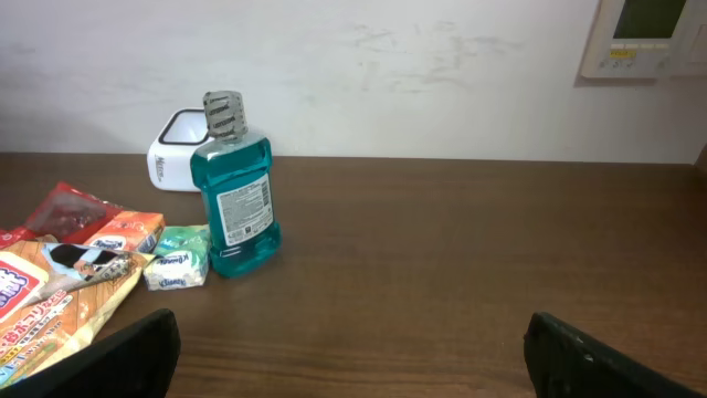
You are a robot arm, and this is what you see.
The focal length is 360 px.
Operator: For this image, is the point at 281,354 less than 50cm away from the camera?
Robot: yes
Operator: For this image, is the point at 633,310 less than 70cm away from the camera?
Robot: yes
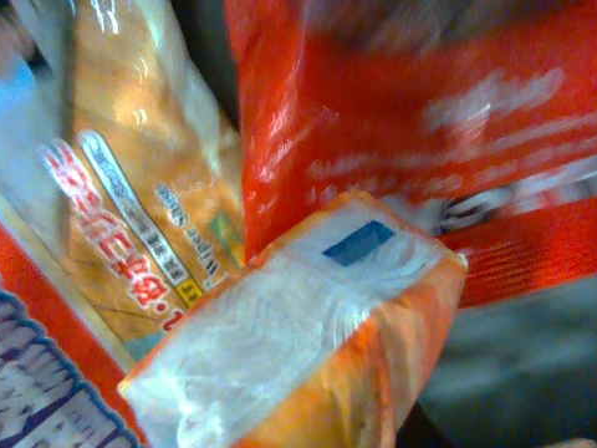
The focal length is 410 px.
Operator: For this image, is the point at 163,372 less than 14cm away from the camera?
Robot: yes
Operator: For this image, is the point at 392,327 less than 20cm away from the camera?
Robot: yes
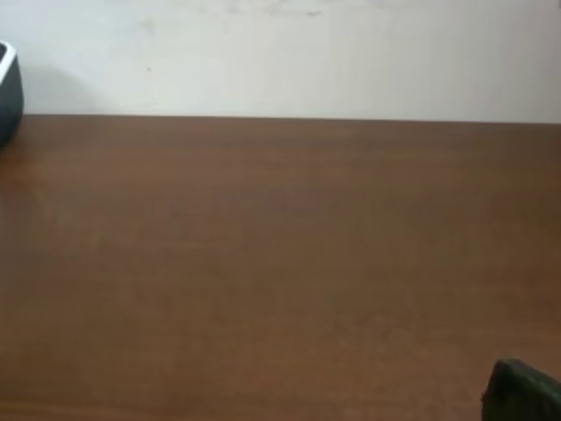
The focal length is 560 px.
Operator: For this image, is the point at 174,368 less than 80cm away from the camera?
Robot: yes
Operator: For this image, is the point at 290,149 less than 26cm away from the camera?
Robot: no
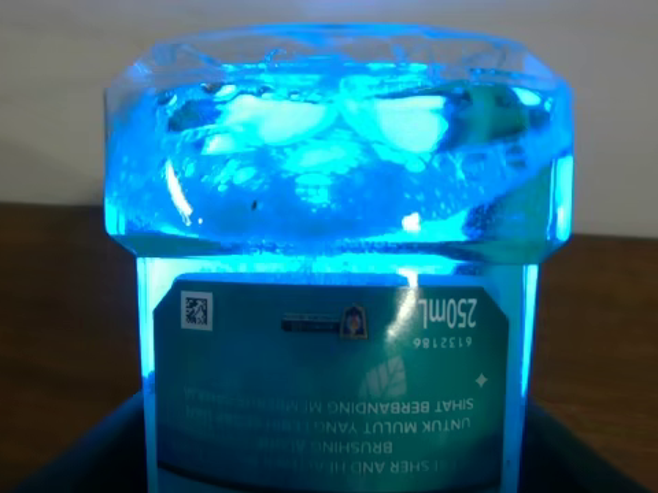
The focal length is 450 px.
Operator: For this image, is the point at 447,221 less than 14cm away from the camera?
Robot: yes
Operator: For this image, is the point at 337,429 less than 4cm away from the camera?
Robot: no
